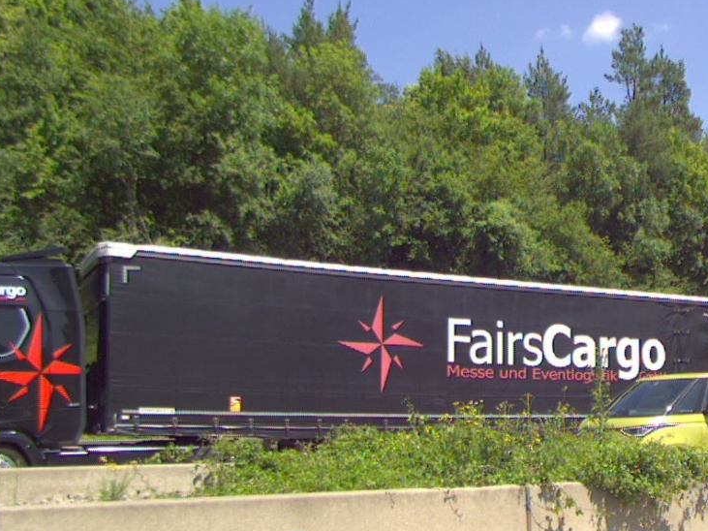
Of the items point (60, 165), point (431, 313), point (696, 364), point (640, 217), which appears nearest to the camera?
point (431, 313)

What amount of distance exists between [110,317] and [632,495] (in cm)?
1130

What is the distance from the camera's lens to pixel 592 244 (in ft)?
141

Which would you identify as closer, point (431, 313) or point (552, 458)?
point (552, 458)

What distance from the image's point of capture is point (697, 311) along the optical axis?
2152 cm

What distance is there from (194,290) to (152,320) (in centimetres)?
85

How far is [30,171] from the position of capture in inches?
1379

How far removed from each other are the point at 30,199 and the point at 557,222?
20.6 m

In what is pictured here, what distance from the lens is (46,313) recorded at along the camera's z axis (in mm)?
16346

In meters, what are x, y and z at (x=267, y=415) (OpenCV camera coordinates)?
(-1.51, 2.58, 17.31)

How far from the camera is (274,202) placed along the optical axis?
1403 inches

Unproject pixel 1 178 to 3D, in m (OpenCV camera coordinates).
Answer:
(-11.30, -2.57, 34.12)

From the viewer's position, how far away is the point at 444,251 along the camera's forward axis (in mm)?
40134

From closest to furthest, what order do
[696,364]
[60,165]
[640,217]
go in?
[696,364] < [60,165] < [640,217]

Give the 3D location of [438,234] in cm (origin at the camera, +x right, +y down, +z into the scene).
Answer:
(352, -120, 3966)

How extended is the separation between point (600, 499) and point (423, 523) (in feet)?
4.97

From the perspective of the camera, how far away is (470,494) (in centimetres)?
665

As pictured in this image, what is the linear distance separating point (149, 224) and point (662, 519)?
32.1 metres

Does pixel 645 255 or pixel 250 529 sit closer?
pixel 250 529

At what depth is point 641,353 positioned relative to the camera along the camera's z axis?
68.0 feet

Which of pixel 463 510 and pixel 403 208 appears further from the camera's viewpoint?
pixel 403 208

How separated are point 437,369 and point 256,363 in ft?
12.0

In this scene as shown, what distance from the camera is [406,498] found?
255 inches
